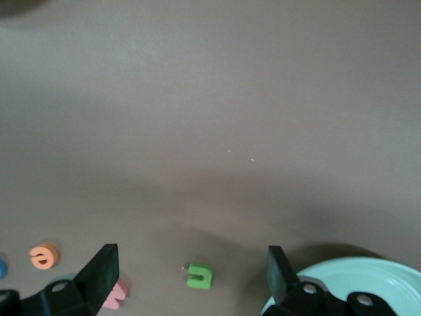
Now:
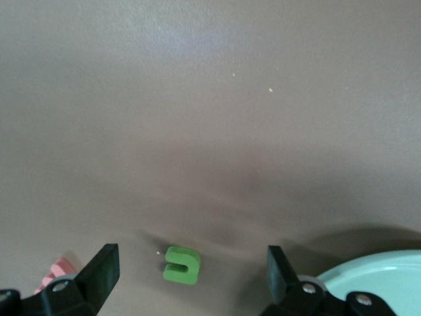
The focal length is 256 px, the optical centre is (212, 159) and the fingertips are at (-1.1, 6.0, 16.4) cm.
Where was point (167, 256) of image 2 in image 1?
[189, 269]
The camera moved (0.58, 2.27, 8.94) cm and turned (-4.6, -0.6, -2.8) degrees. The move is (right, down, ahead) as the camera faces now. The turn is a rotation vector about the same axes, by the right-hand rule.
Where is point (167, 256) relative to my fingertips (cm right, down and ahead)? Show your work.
Match in image 1: (189, 269)
Lens distortion: small
Without the rotation = (189, 269) rotated by (4.6, 0.6, 2.8) degrees = (188, 244)
Disparity in x = 188 - 167 = 21 px
Pixels from centre = 188 - 212 = -24 px
Depth = (focal length · move right - pixels from centre · move ahead) / disparity = (256 · 0.58 - (-24) · 8.94) / 21 = (148.48 - (-214.56)) / 21 = 363.04 / 21 = 17.3 cm
Right of the camera = (x - centre x) · depth / focal length = (167 - 212) · 17.3 / 256 = -3.0 cm
Down from the camera = (y - centre y) · depth / focal length = (256 - 159) · 17.3 / 256 = 6.6 cm
Offset = (right, down, depth) - fingertips = (-3.0, 6.6, 17.3) - (-1.1, 6.0, 16.4) = (-1.9, 0.6, 0.9) cm
Between the fingers? maybe
